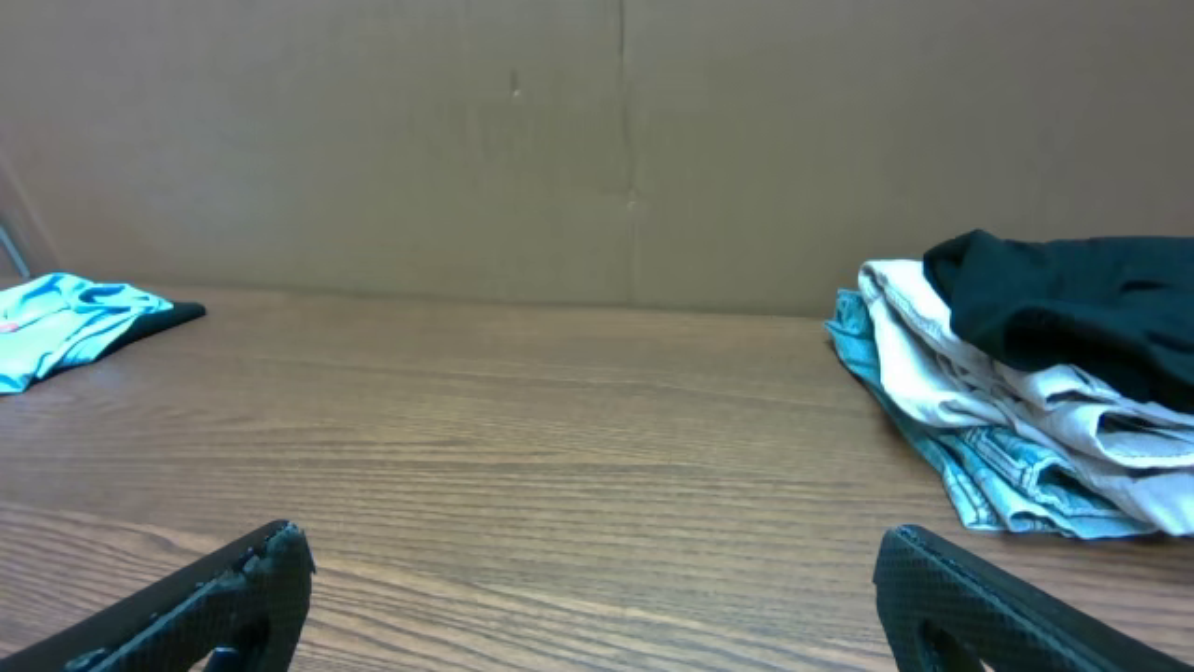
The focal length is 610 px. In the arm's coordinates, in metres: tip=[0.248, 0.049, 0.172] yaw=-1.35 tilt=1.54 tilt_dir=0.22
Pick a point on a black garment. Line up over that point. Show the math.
Black garment: pixel (1116, 316)
Spot straight below the gripper: below the image
Offset right in the image: about 0.257 m
Offset up in the image: about 0.203 m
Image right, in the arm's axes = (cos(yaw), sin(yaw)) = (cos(-1.35), sin(-1.35)) = (0.219, -0.976)
Image up, in the arm's axes = (-sin(yaw), cos(yaw)) = (0.976, 0.219)
Move = offset right * image right + offset up * image up = 0.257 * (0.219, -0.976) + 0.203 * (0.976, 0.219) = (0.254, -0.206) m
Target = tip + move = (0.248, 0.049) + (0.254, -0.206) = (0.502, -0.157) m
Distance to move = sqrt(0.254^2 + (-0.206)^2) = 0.327 m
Already lined up (within 0.02 m)? 0.327 >= 0.02, so no
